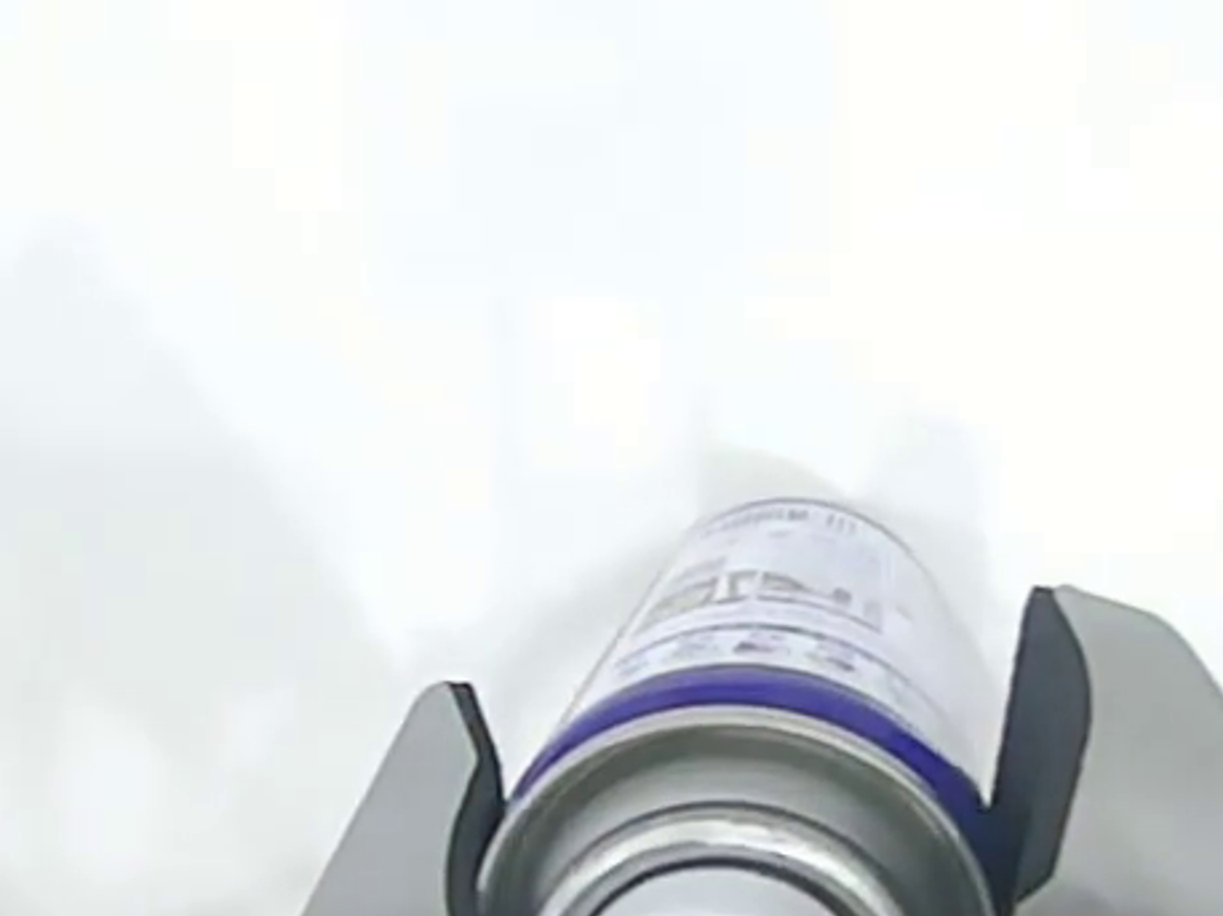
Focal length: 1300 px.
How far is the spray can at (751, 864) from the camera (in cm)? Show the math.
Actual size ≈ 3.7 cm
Edges: (484, 878), (975, 854)
Size in pixels = √((975 − 484)² + (878 − 854)²) = 492 px
Depth = focal length × actual size ÷ size in pixels = 1300 × 3.7 ÷ 492 = 9.8 cm
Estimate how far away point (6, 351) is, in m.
0.20
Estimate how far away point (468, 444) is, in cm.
20.0
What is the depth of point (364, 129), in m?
0.19
